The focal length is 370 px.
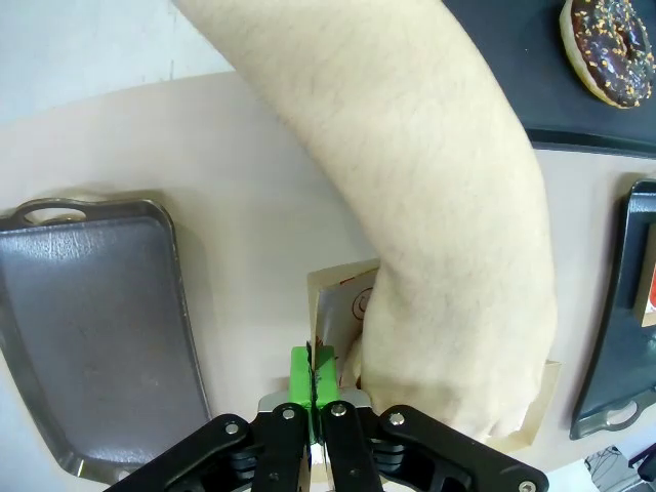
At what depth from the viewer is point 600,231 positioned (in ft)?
1.177

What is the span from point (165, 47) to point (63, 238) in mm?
218

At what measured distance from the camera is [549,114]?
1.003ft

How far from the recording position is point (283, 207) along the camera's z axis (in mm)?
336

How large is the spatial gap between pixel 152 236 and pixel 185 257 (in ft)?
0.126

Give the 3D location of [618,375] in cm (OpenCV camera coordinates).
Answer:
(45.2, 18.5, 41.4)

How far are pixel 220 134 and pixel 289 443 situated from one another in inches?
11.33

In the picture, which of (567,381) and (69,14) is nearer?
(69,14)

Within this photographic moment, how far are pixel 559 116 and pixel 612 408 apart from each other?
1.537 ft

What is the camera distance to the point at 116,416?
1.266ft

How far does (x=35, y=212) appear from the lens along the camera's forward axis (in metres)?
0.313

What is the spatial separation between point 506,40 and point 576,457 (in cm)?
66.4

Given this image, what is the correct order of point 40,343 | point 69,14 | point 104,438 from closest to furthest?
point 69,14, point 40,343, point 104,438

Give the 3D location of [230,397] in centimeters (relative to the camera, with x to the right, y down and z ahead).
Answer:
(-10.2, 16.1, 38.9)

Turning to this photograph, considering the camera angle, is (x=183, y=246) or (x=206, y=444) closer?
(x=206, y=444)

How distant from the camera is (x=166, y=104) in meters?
0.303

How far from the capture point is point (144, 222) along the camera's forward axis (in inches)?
12.81

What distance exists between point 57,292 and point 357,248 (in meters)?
0.329

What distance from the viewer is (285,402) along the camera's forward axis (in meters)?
0.108

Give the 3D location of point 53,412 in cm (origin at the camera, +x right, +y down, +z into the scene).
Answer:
(-36.8, 21.9, 38.4)

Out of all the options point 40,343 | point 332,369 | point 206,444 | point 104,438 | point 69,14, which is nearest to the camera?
point 206,444

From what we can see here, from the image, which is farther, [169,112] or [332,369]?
[169,112]

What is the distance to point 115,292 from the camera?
1.124 ft
